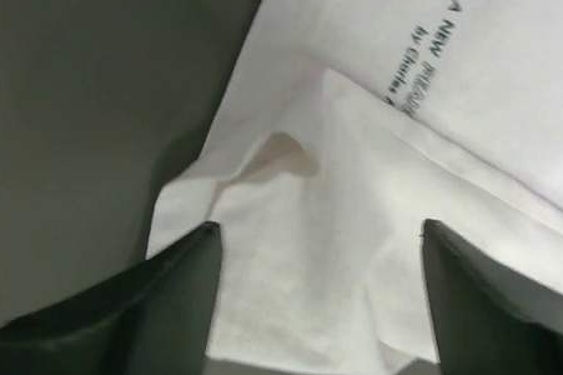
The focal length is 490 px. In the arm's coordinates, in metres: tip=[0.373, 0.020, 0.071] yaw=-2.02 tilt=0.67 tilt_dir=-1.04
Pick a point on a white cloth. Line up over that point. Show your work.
White cloth: at (523, 8)
Spot straight below the gripper: (266, 178)
Offset right in the picture ≈ 0.120 m
Offset up in the picture ≈ 0.064 m
Picture right, in the arm's axes = (cos(yaw), sin(yaw)) = (cos(-2.02), sin(-2.02)) = (-0.434, -0.901)
Picture up, in the arm's axes = (-sin(yaw), cos(yaw)) = (0.901, -0.434)
Move = offset right * picture right + offset up * picture up = 0.120 * (-0.434, -0.901) + 0.064 * (0.901, -0.434) = (0.006, -0.136) m
New position = tip + move = (0.373, 0.020) + (0.006, -0.136) = (0.379, -0.116) m
Length of the move = sqrt(0.006^2 + (-0.136)^2) = 0.136 m
Lined up to begin with (within 0.02 m)? 0.136 >= 0.02, so no
